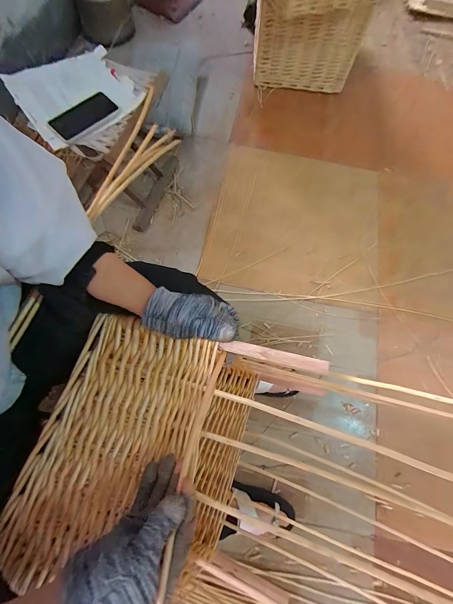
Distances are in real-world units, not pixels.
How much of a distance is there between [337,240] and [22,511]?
953 millimetres

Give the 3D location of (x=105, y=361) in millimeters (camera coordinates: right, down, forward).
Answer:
(-166, 82, 373)

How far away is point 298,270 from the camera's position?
0.864m

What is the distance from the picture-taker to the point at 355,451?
2.378ft

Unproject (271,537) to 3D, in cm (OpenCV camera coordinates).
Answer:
(11.1, 57.8, 66.7)

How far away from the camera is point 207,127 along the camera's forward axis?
1034mm

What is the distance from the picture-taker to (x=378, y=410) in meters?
0.768

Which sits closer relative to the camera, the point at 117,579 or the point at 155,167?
the point at 117,579

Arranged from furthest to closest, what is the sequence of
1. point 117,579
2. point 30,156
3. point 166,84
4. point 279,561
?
point 166,84 → point 279,561 → point 30,156 → point 117,579

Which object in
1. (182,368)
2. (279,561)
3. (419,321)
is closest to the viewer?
(182,368)

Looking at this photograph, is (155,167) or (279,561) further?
(155,167)

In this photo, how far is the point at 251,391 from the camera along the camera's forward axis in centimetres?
55.4

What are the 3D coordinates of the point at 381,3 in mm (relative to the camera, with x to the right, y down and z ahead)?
(694, -1334, 1214)

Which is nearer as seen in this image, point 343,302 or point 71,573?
point 71,573

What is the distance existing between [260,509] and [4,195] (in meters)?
0.759

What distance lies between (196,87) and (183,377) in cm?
111.9

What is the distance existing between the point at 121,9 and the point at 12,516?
60.74 inches

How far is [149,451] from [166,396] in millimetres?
62

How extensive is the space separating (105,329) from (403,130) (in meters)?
1.386

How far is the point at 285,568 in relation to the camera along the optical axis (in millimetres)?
642

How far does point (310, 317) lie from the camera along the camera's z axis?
0.836m

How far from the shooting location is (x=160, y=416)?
12.65 inches

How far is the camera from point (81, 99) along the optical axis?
66.0 cm
